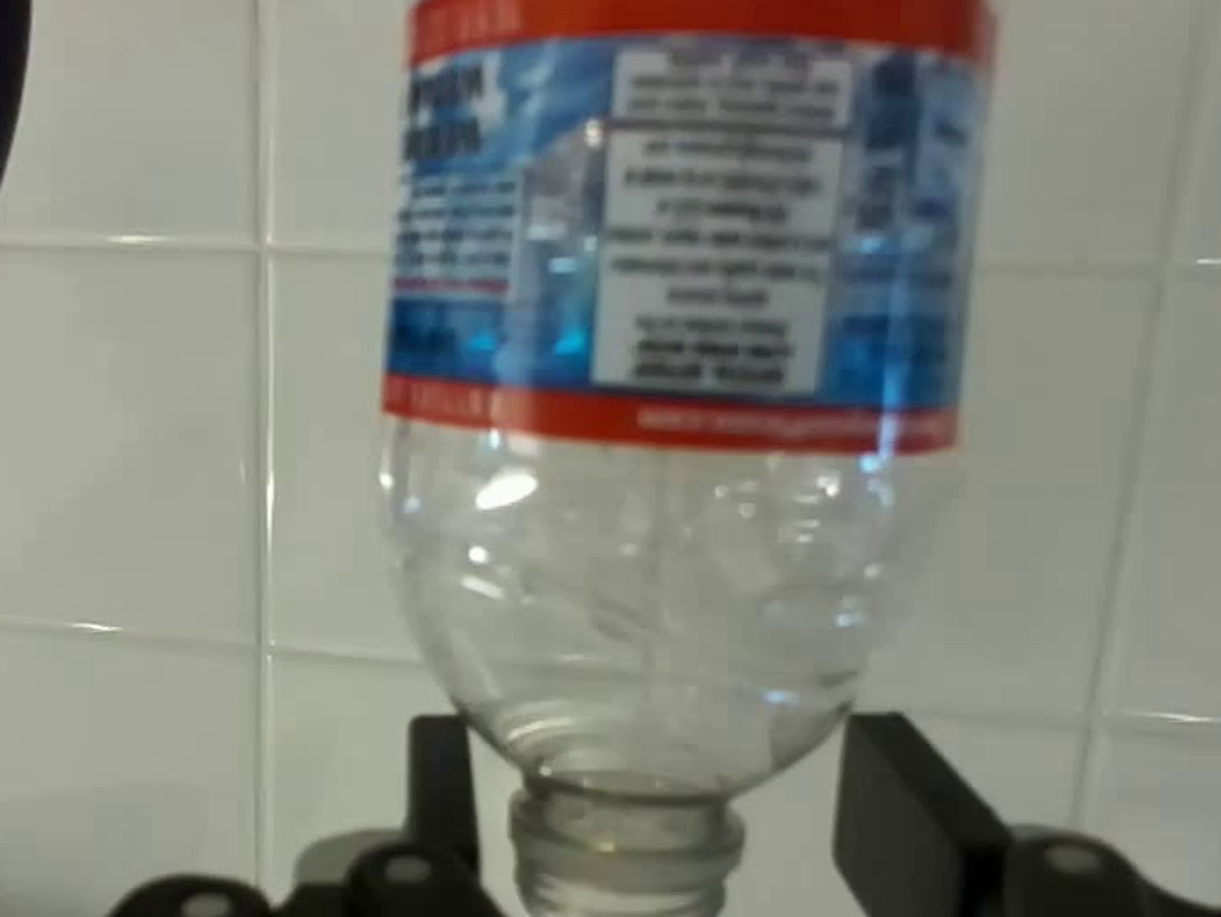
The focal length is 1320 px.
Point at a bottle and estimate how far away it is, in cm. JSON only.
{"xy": [694, 125], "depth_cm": 11.1}
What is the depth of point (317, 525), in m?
0.362
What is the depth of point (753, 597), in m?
0.126
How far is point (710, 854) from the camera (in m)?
0.147
